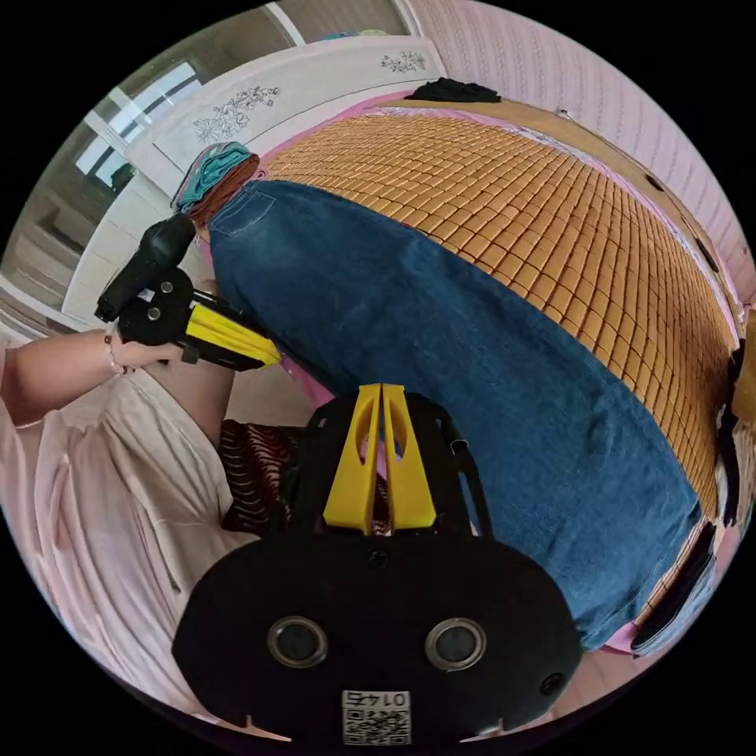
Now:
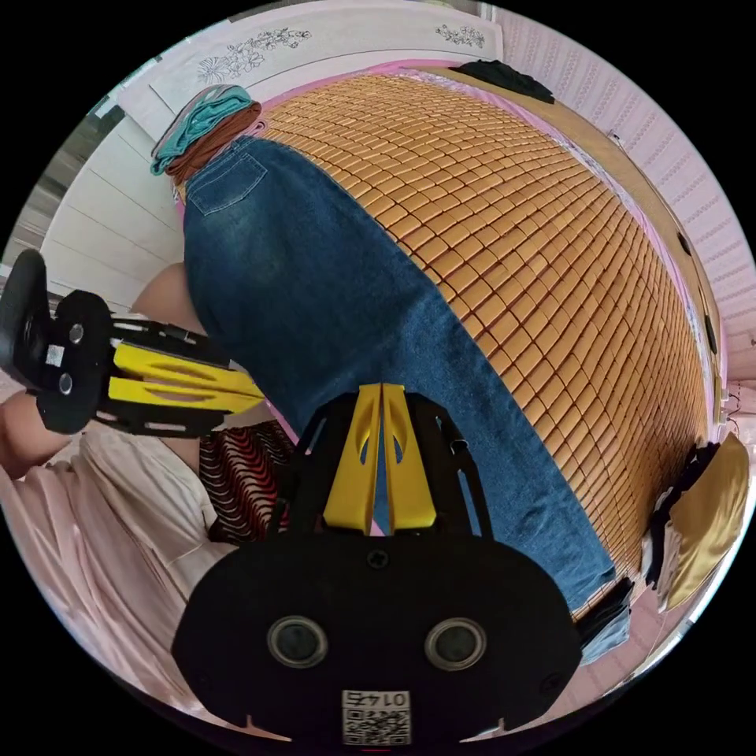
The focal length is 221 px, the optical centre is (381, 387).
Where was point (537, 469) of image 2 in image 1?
[579, 363]
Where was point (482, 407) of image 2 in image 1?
[493, 310]
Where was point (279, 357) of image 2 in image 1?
[302, 311]
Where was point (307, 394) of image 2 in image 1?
[326, 332]
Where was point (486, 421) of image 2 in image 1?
[501, 322]
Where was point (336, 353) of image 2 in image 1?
[350, 295]
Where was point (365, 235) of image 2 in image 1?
[364, 220]
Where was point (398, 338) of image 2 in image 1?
[400, 272]
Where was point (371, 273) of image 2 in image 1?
[372, 239]
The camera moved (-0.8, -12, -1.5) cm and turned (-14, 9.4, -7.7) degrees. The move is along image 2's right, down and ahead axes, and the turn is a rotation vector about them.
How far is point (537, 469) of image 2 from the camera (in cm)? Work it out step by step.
Match in image 1: (579, 363)
Lens distortion: too large to triangulate
Depth by eye ~ 18.9 cm
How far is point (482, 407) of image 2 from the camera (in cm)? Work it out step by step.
Match in image 1: (493, 310)
Lens distortion: too large to triangulate
Depth by eye ~ 19.1 cm
